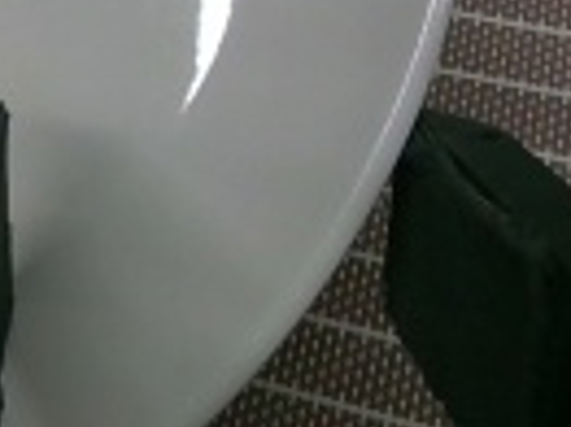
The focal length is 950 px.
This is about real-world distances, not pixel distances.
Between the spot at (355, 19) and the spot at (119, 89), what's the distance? 0.024 metres
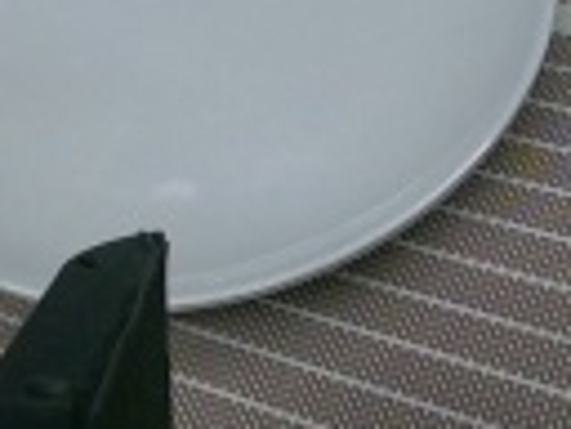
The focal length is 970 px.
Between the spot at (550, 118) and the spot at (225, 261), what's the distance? 0.093 metres
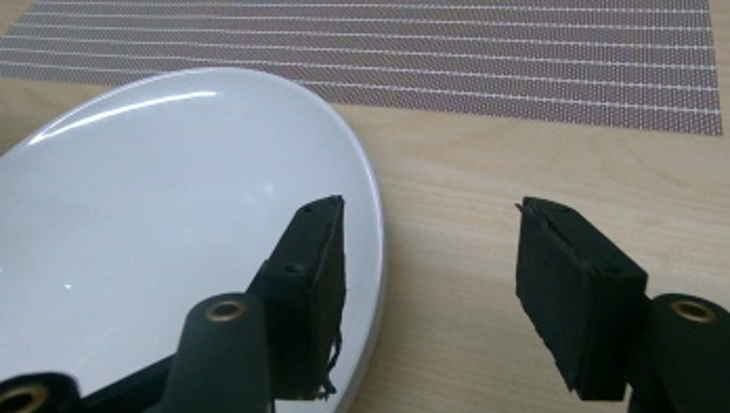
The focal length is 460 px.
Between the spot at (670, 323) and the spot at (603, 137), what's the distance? 0.142 metres
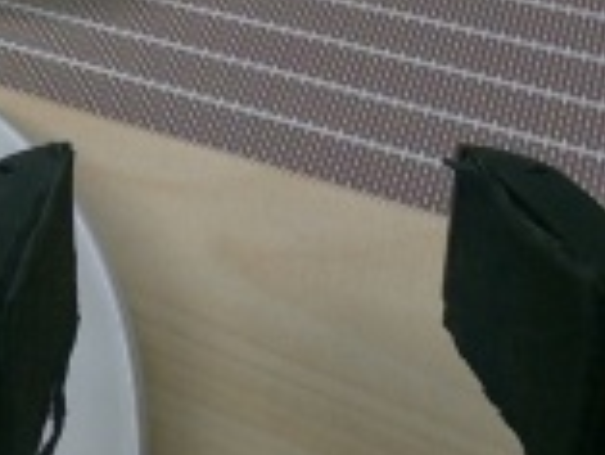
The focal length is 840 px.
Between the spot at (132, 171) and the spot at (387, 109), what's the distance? 0.062 metres
